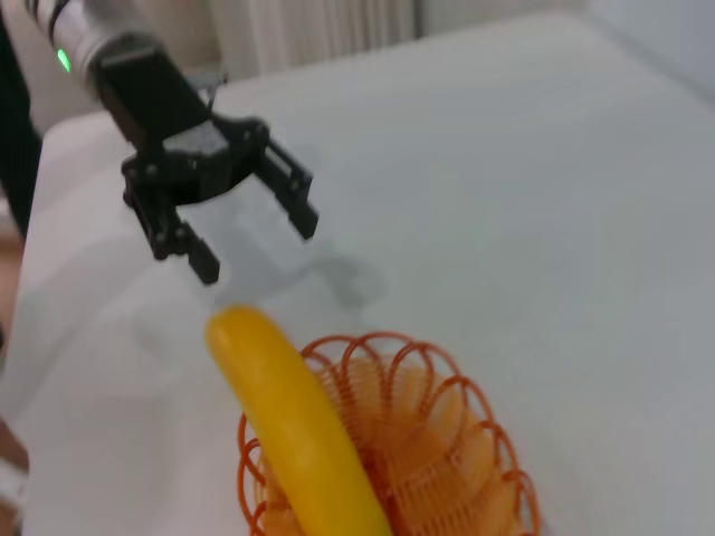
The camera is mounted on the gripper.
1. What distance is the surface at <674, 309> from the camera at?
42 cm
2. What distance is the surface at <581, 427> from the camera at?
37 cm
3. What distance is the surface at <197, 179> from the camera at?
36 cm
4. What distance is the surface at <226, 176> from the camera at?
38 cm
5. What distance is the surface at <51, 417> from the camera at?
41 cm
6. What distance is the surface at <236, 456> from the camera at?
38 cm
